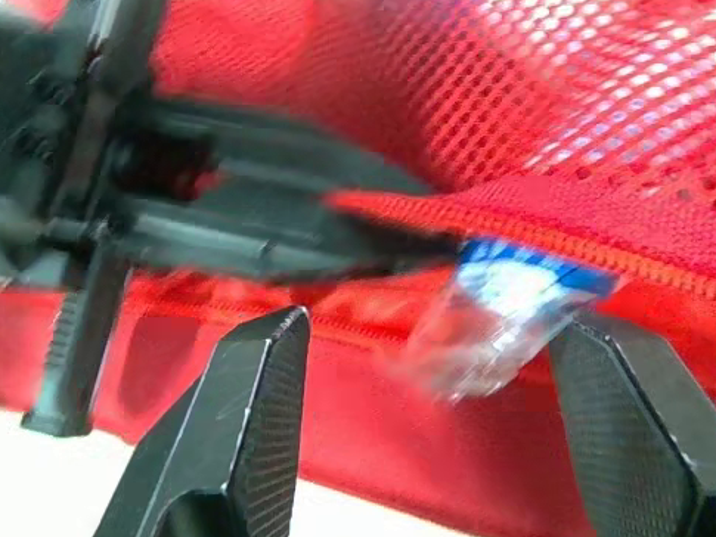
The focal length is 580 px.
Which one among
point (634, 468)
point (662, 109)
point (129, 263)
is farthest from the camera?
point (129, 263)

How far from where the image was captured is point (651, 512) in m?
0.065

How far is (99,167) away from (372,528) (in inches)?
4.36

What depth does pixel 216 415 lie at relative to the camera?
0.067 m

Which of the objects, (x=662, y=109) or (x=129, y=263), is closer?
(x=662, y=109)

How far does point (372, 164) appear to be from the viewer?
0.108 meters

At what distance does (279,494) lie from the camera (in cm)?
7.3

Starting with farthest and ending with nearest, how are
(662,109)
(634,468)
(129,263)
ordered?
(129,263) → (662,109) → (634,468)

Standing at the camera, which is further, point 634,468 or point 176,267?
point 176,267

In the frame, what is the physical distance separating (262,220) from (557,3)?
0.251 ft

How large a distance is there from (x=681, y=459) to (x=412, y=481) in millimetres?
94

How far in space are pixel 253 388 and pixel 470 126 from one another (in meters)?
0.084

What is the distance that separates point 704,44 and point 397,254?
6.3 cm

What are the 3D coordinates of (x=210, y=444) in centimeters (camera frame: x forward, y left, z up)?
(6.3, 1.6, -2.0)

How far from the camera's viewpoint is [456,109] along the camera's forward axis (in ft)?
0.437

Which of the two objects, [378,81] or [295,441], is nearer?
[295,441]

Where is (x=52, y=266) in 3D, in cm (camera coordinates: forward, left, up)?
(11.8, 6.2, 0.0)

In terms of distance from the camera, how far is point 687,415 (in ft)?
0.216

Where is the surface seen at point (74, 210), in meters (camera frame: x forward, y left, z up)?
(0.109, 0.053, 0.011)

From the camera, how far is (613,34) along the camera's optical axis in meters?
0.110

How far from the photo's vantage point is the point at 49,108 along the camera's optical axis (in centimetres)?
10.2

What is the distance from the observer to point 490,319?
0.097 meters

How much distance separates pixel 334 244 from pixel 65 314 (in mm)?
70
